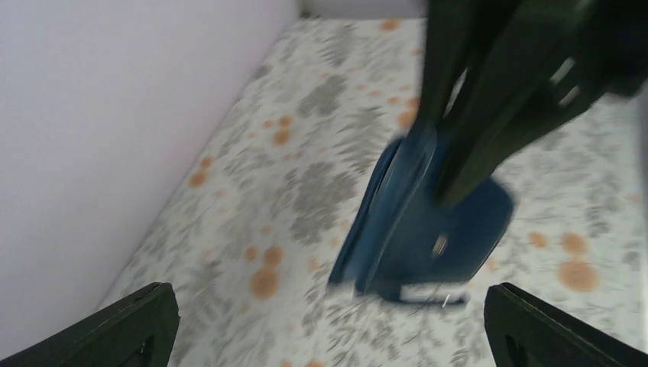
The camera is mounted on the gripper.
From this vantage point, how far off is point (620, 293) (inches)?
14.5 in.
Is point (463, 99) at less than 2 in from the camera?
No.
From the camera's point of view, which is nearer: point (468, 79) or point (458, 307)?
Point (468, 79).
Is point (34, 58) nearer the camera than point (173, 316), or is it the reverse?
Point (173, 316).
